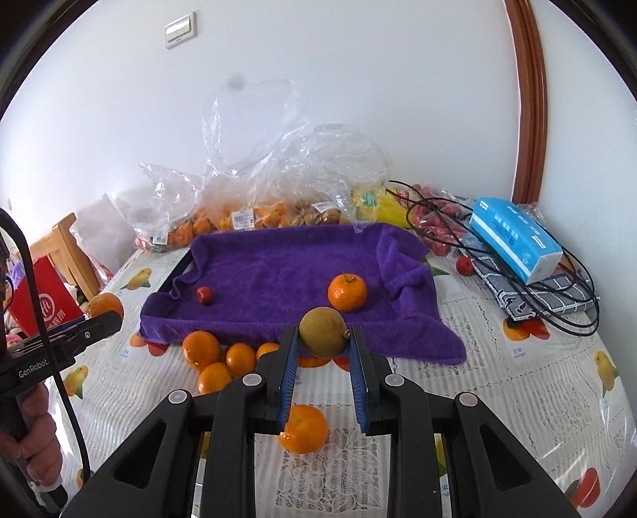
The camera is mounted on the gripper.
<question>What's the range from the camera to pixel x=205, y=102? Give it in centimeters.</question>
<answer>Its depth is about 41.3 cm.</answer>
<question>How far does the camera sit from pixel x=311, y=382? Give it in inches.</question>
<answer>The depth is 8.6 in.</answer>
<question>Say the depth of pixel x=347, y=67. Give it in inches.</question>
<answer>Looks like 14.5 in.</answer>
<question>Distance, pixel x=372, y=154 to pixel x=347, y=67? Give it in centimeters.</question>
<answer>approx 27.8 cm</answer>
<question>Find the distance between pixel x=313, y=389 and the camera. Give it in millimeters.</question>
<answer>I'd estimate 211 mm.</answer>
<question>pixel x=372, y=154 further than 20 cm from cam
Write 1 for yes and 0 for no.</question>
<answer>1</answer>
